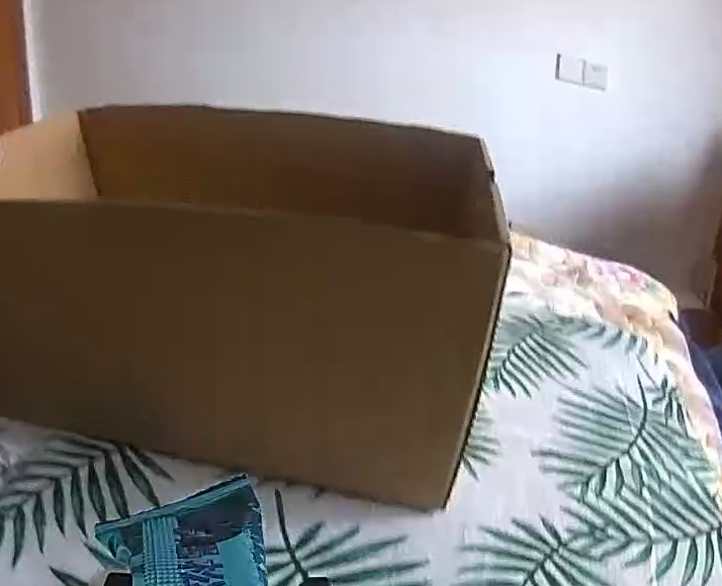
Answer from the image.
The spot at pixel x=123, y=239 has a depth from the camera of 223 mm.
Measured from the camera, the spot at pixel x=410, y=531 is 249 mm away.
Relative to the camera, the spot at pixel x=297, y=428 sits at a depth of 252 mm.
